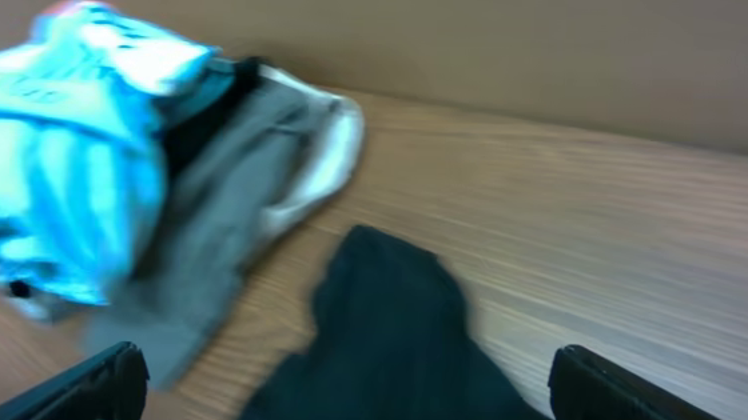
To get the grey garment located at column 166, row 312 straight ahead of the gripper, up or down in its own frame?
Down

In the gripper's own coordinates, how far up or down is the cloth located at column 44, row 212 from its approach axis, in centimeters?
Down: 3.2cm

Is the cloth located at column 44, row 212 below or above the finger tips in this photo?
Above

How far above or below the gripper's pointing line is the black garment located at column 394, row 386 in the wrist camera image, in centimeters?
Down: 14.2cm

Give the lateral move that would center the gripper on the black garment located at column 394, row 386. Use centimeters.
Right: 2.9cm

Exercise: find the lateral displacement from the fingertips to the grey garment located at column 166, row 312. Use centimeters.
Left: 13.6cm

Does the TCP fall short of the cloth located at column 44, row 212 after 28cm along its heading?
Nope

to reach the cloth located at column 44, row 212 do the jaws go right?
Nope

